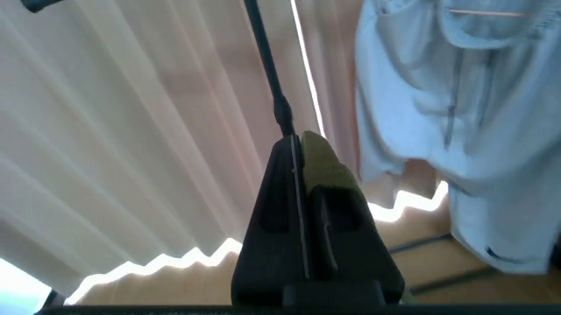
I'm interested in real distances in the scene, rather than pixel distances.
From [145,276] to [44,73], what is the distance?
0.988m

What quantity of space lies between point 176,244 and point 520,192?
1.181 meters

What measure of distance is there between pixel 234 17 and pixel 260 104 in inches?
9.50

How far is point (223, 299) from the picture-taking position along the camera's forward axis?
115.1cm

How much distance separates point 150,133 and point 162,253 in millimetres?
669

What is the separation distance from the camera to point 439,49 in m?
0.543

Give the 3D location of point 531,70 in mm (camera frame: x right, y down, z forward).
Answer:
(373, -130, 415)

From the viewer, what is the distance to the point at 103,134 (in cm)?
81.2

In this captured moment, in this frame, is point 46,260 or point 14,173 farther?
point 46,260

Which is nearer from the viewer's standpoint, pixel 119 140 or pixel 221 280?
pixel 119 140

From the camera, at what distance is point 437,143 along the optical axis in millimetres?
642

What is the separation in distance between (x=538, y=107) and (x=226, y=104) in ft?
2.186

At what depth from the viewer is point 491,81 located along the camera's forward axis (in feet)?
1.570

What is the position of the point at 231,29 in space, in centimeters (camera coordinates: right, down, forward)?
(-10.9, -30.5, 66.8)

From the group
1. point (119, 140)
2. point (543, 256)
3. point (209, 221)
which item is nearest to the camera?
point (543, 256)

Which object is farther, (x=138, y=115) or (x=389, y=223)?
(x=389, y=223)

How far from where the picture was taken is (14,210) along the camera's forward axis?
0.984 m

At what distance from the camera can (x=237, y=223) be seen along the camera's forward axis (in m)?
1.178

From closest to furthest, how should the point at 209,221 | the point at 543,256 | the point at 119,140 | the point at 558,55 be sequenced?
1. the point at 558,55
2. the point at 543,256
3. the point at 119,140
4. the point at 209,221

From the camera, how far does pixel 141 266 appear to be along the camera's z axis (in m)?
1.324

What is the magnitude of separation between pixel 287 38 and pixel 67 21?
49.5cm

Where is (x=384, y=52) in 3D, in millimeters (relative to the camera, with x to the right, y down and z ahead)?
(250, -251, 667)

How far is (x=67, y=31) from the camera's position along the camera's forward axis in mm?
628
